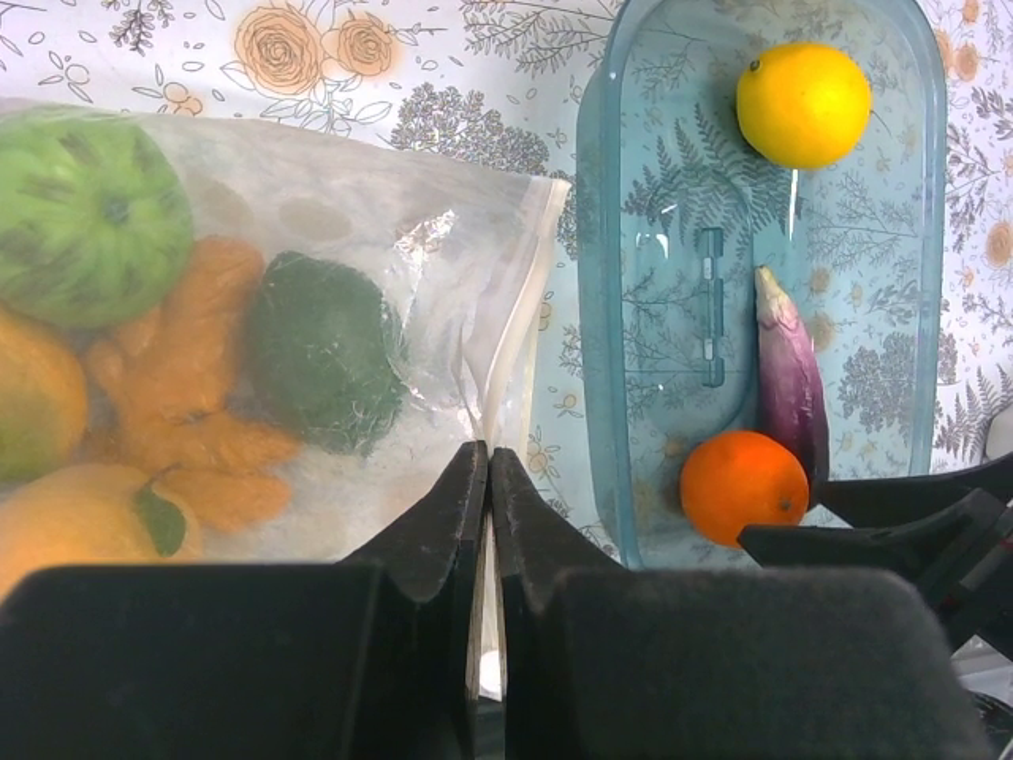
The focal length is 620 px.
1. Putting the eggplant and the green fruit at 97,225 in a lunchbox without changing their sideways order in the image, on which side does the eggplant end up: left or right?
Right
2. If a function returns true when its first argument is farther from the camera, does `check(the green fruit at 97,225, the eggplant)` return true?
No
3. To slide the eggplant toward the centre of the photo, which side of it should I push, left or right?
Right
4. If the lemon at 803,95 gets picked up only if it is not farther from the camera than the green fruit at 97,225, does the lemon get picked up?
No
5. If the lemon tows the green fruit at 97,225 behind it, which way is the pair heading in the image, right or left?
Right
